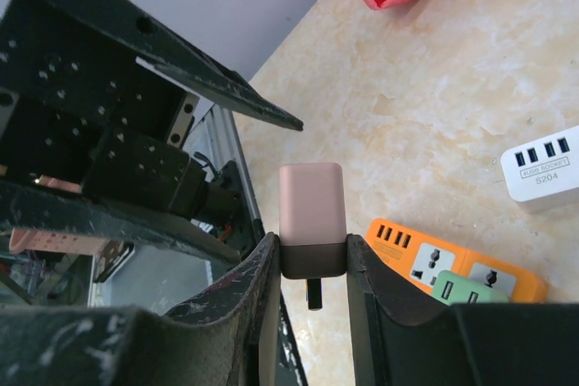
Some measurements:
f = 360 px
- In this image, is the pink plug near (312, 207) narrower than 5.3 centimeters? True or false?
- true
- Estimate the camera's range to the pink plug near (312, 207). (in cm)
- roughly 13.7 centimeters
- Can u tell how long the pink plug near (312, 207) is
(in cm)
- roughly 5.9 centimeters
